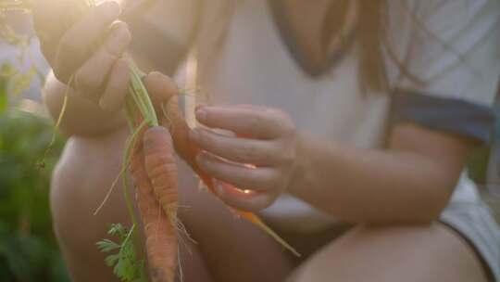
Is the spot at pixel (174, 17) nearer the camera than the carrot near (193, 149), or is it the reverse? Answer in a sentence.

The nearer to the camera, of the spot at pixel (174, 17) and the carrot near (193, 149), is the carrot near (193, 149).

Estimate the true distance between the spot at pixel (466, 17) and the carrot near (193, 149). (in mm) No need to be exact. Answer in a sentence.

The direct distance between the spot at pixel (466, 17) and the carrot near (193, 149) works out to 274 millimetres.

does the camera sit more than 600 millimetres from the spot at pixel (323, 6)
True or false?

true

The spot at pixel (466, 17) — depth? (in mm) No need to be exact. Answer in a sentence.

Looking through the camera, the spot at pixel (466, 17) is about 878 millimetres away.

